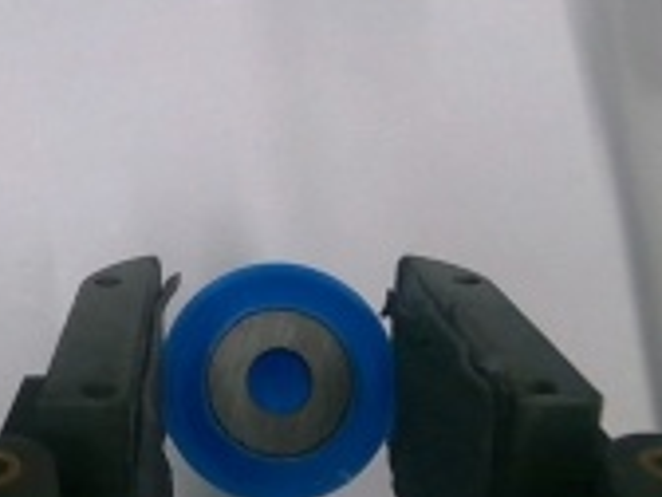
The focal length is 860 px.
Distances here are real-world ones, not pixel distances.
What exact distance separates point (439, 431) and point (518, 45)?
95 millimetres

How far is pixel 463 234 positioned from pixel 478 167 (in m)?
0.012

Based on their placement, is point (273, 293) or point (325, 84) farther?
point (325, 84)

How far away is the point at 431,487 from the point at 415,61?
9.0cm

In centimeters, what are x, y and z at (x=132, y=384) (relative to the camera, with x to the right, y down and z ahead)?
(-1.7, 1.1, 7.0)

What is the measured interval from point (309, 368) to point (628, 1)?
0.108 m

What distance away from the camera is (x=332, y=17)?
155 mm

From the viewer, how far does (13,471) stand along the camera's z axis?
2.50 inches

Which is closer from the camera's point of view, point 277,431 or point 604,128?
point 277,431

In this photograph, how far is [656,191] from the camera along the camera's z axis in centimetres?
15.6

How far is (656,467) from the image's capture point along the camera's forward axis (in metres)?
0.071

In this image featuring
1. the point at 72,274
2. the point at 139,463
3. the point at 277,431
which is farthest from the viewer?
the point at 72,274

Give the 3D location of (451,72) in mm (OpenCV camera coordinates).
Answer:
(20, -31, 156)

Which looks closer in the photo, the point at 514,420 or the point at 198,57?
the point at 514,420

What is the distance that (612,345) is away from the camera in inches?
5.83

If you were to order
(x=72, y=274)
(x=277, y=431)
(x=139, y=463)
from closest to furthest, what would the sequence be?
1. (x=139, y=463)
2. (x=277, y=431)
3. (x=72, y=274)

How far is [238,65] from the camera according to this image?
151 millimetres

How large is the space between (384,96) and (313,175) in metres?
0.019

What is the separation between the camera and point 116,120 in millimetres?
145

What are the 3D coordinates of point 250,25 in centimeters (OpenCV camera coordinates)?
(-1.5, -4.0, 15.3)

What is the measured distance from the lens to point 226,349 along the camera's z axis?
90mm

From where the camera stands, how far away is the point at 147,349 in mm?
78
